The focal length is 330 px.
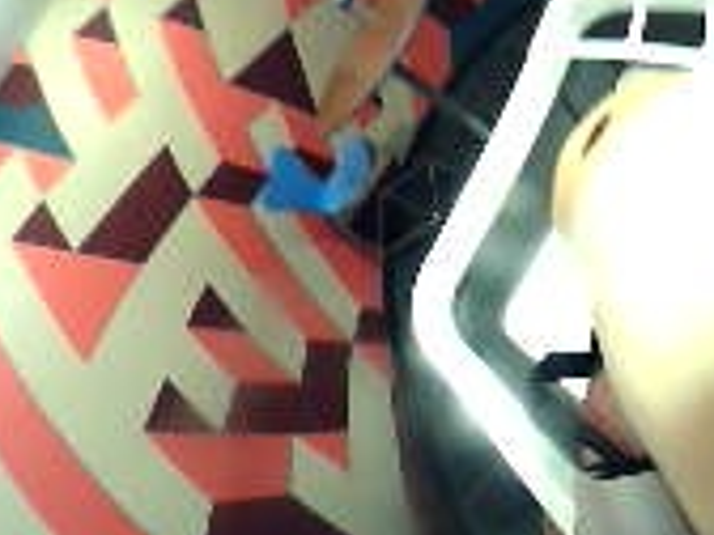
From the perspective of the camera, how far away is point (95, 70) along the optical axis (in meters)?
1.445

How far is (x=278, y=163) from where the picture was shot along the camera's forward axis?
5.914 ft

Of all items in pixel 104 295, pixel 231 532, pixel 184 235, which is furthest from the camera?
pixel 184 235

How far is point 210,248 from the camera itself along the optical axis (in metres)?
1.693

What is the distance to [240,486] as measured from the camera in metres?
0.995

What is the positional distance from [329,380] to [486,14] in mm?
2934

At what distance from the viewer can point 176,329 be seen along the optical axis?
1.308 metres

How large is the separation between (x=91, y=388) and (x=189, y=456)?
41.9 cm

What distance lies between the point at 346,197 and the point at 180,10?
164.0 centimetres

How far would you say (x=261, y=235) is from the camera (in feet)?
6.560

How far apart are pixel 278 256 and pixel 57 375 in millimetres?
1343

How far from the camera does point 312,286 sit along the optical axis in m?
2.026

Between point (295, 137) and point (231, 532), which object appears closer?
point (231, 532)

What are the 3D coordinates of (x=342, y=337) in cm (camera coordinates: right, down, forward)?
(-8.4, 41.0, 190.2)

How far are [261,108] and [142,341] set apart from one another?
1.634 m

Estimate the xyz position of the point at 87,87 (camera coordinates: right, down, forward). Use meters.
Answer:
(-1.635, -1.077, 1.432)

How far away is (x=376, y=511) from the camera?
120.4cm

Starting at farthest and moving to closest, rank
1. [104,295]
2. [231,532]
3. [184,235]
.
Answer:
1. [184,235]
2. [104,295]
3. [231,532]

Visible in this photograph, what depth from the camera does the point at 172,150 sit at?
1.778 metres

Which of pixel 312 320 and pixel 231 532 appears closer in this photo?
pixel 231 532

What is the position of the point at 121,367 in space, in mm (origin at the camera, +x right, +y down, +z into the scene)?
(-876, 390, 1038)

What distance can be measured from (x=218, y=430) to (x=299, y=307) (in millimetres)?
856
